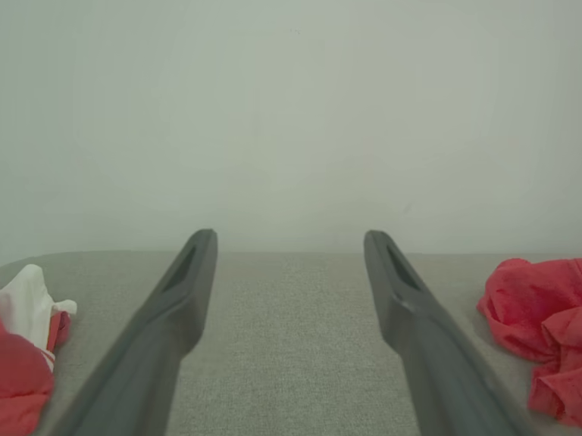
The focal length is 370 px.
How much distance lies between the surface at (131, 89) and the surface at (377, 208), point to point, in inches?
17 in or so.
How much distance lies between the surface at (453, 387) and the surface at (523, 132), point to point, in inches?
27 in or so.
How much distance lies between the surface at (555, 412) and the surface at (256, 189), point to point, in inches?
19 in or so.
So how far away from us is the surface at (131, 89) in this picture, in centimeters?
Roughly 53 cm from the viewpoint.
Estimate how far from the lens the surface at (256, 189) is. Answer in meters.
I'd estimate 0.61 m.
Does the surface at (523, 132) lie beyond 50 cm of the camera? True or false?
True.
